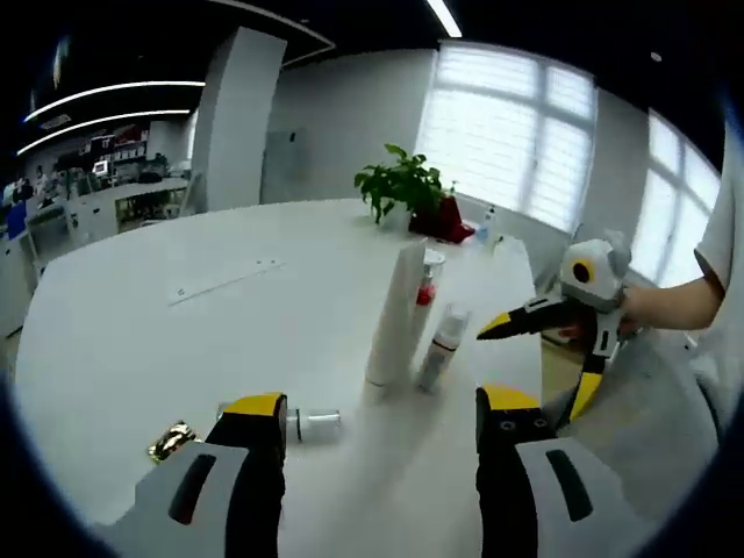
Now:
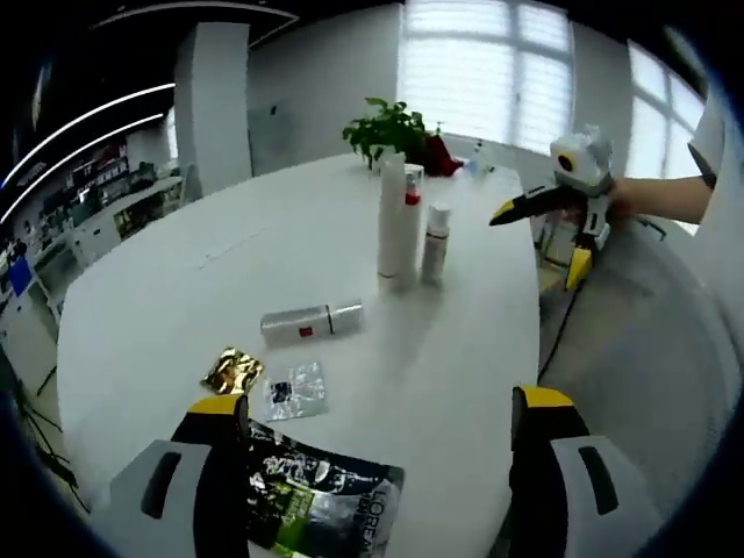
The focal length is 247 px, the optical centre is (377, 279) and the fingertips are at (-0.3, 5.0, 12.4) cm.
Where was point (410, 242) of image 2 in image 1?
[413, 344]
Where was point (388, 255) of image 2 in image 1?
[384, 360]
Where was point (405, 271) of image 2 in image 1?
[399, 378]
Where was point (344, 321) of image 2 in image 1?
[315, 432]
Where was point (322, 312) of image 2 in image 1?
[290, 418]
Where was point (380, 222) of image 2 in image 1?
[382, 320]
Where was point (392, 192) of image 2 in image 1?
[404, 286]
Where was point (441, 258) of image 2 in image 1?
[444, 370]
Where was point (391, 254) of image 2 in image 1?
[387, 360]
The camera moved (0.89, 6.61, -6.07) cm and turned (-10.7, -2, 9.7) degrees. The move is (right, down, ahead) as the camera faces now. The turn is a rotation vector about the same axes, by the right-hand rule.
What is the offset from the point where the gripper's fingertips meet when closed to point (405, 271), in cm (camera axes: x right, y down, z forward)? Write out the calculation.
Same point in image 1: (399, 378)
Lens distortion: too large to triangulate
Depth ≈ 34.7 cm
Right of the camera = (x - centre x) * depth / focal length = (405 - 377) * 34.7 / 247 = 3.9 cm
Down from the camera = (y - centre y) * depth / focal length = (271 - 279) * 34.7 / 247 = -1.1 cm
From the fingertips = (right, down, depth) - fingertips = (3.9, -1.1, 34.7) - (-0.3, 5.0, 12.4) = (4.2, -6.1, 22.3) cm
Between the fingers? no
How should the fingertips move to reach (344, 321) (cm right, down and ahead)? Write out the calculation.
Same point in image 1: (315, 432)
Lens distortion: too large to triangulate
Depth ≈ 28.5 cm
Right of the camera = (x - centre x) * depth / focal length = (344 - 377) * 28.5 / 247 = -3.8 cm
Down from the camera = (y - centre y) * depth / focal length = (321 - 279) * 28.5 / 247 = 4.8 cm
From the fingertips = (right, down, depth) - fingertips = (-3.8, 4.8, 28.5) - (-0.3, 5.0, 12.4) = (-3.5, -0.2, 16.1) cm
Between the fingers? no
